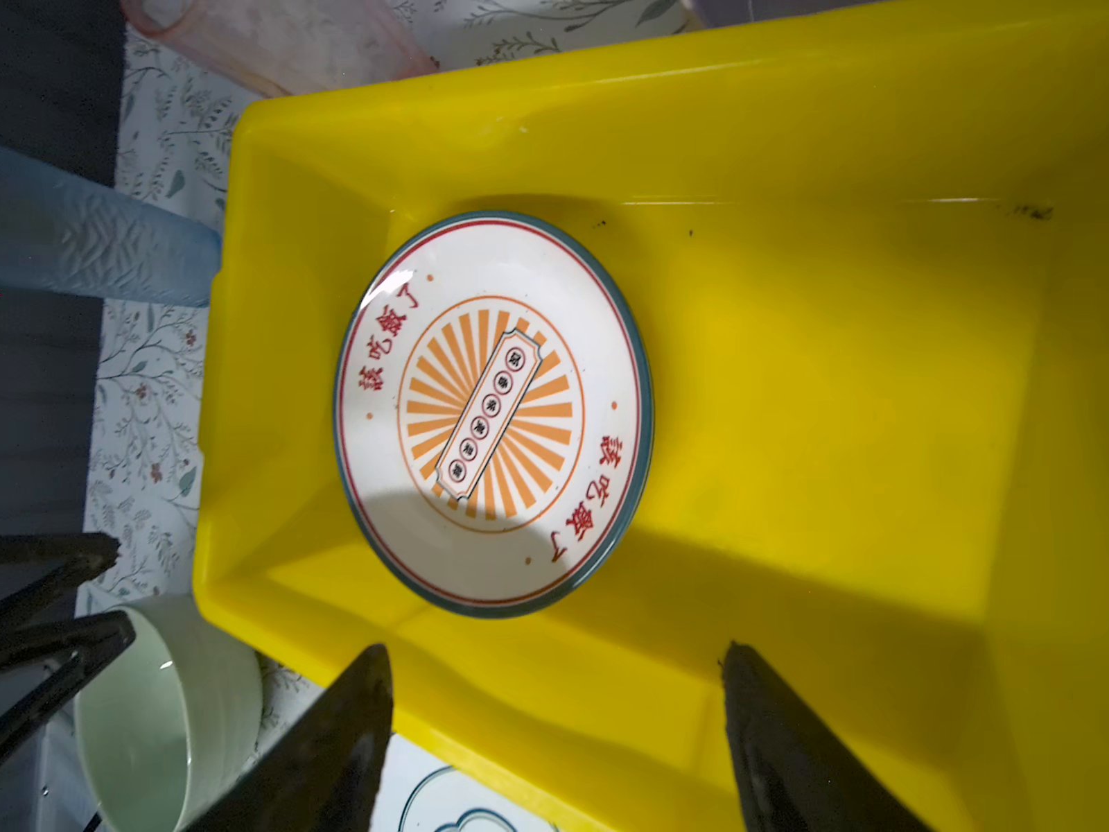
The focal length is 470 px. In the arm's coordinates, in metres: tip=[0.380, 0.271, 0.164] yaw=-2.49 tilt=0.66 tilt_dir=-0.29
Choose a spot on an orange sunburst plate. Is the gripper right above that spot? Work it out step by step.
Orange sunburst plate: pixel (492, 414)
Where the gripper would land: (681, 528)
Error right in the picture ≈ -0.100 m
Error up in the picture ≈ 0.055 m
Picture right, in the arm's axes = (cos(yaw), sin(yaw)) = (cos(-2.49), sin(-2.49)) = (-0.795, -0.606)
Picture up, in the arm's axes = (-sin(yaw), cos(yaw)) = (0.606, -0.795)
Move = error right × picture right + error up × picture up = -0.100 × (-0.795, -0.606) + 0.055 × (0.606, -0.795) = (0.113, 0.017) m
Goal = tip + move = (0.380, 0.271) + (0.113, 0.017) = (0.493, 0.288) m
Distance to move = √(0.113² + 0.017²) = 0.114 m
Lined up (within 0.02 m)? 0.114 ≥ 0.02, so no
